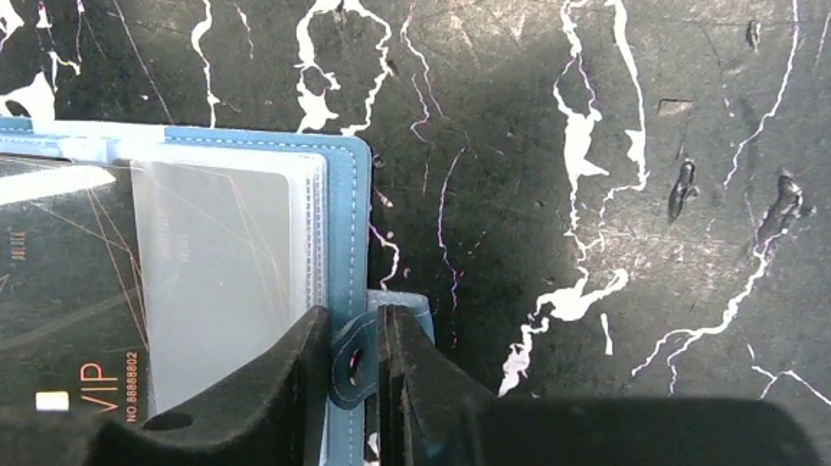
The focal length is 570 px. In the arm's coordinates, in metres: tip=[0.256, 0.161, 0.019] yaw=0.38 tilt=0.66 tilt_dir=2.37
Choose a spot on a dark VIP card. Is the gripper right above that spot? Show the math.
Dark VIP card: at (42, 230)
Where the gripper would land: (354, 313)
Error right in the image ≈ -0.096 m
Error up in the image ≈ 0.017 m
Image right, in the arm's axes = (cos(yaw), sin(yaw)) = (cos(0.38), sin(0.38)) = (0.929, 0.371)
Image up, in the arm's axes = (-sin(yaw), cos(yaw)) = (-0.371, 0.929)
Move = error right × image right + error up × image up = -0.096 × (0.929, 0.371) + 0.017 × (-0.371, 0.929) = (-0.095, -0.020) m
Target = tip + move = (0.256, 0.161) + (-0.095, -0.020) = (0.161, 0.141) m
Length of the move = √((-0.095)² + (-0.020)²) = 0.097 m
Lined up (within 0.02 m)? 0.097 ≥ 0.02, so no
